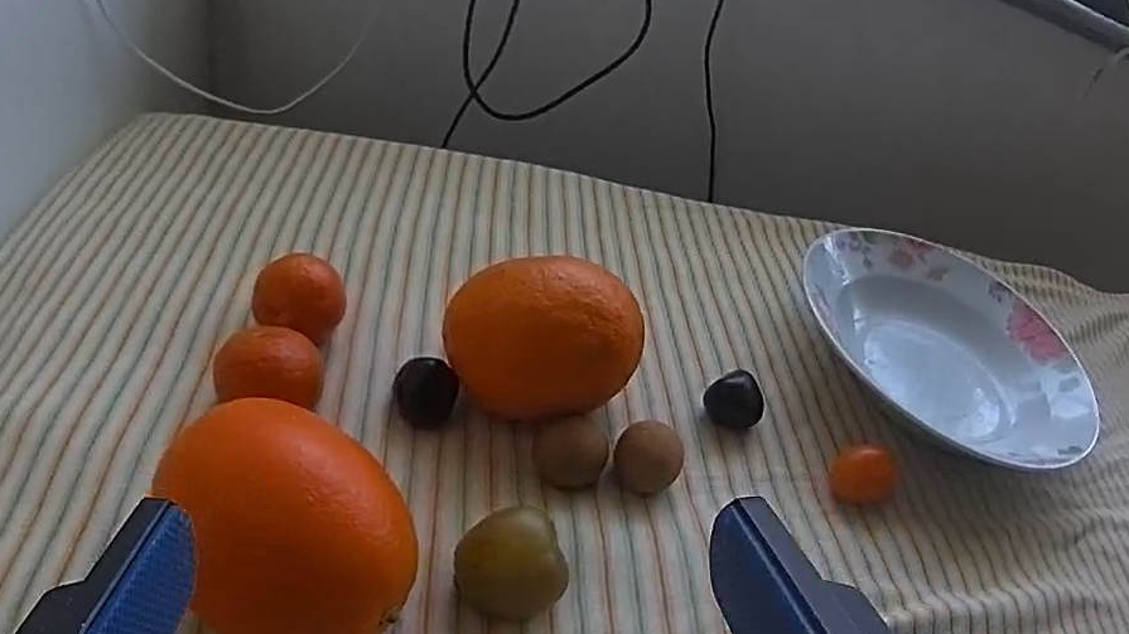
Q: Which horizontal direction does the big orange at [303, 527] take toward the floral plate at [941, 339] in this image, right or left?
A: left
B: right
A: B
Q: In this wrist-camera image, is the big orange at [303, 527] closer to the camera than the floral plate at [941, 339] or farther from it?
A: closer
B: farther
A: A
Q: How far should the floral plate at [941, 339] move left/right, up/down and forward/back, in the camera's frame, to reach where the green fruit at [506, 561] is?
A: right: 24.9 cm, down: 5.2 cm, back: 15.0 cm
B: left: 24.9 cm, up: 5.2 cm, back: 15.0 cm
C: left: 24.9 cm, down: 5.2 cm, back: 15.0 cm
D: right: 24.9 cm, up: 5.2 cm, back: 15.0 cm
A: C
Q: Would the robot find the green fruit at [506, 561] too wide for its fingers, which open to 7 cm?
A: No
B: Yes
A: A
Q: Up or down in the image: which way must the big orange at [303, 527] move to reach the floral plate at [941, 339]?
A: up
B: down
A: A
